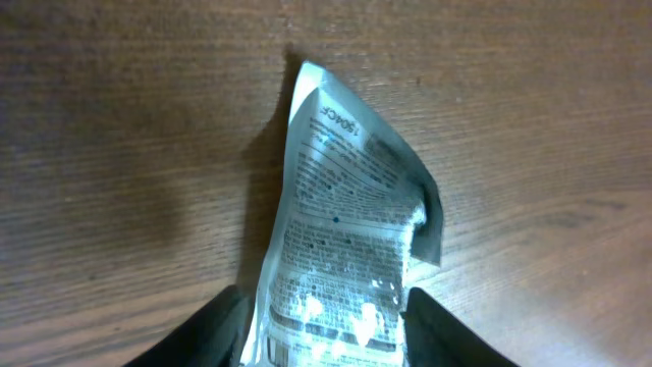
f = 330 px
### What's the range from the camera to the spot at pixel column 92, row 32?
I'd estimate 8.0 cm.

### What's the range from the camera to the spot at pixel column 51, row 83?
I'd estimate 8.0 cm.

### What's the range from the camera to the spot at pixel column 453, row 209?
I'd estimate 15.3 cm.

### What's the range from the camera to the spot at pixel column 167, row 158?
I'd estimate 9.6 cm.

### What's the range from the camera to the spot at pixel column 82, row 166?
I'd estimate 8.8 cm.

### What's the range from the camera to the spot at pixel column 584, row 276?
I'd estimate 23.0 cm.

